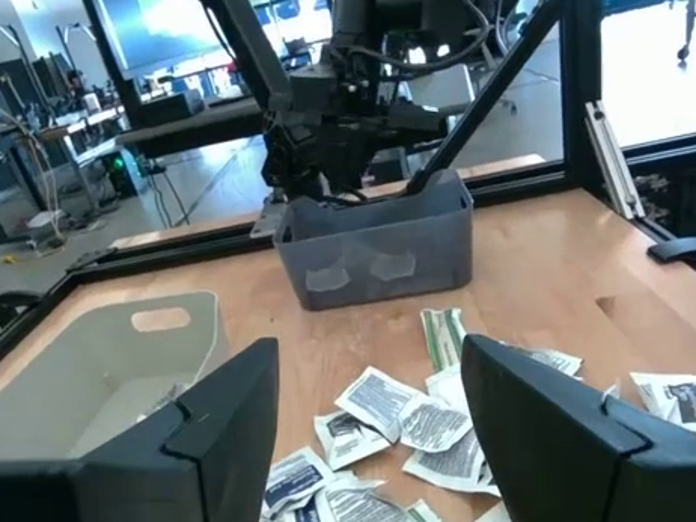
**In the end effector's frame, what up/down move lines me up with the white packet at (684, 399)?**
Down 11.8 centimeters.

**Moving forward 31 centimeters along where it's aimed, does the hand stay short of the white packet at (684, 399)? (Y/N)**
N.

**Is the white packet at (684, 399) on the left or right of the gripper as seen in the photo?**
right

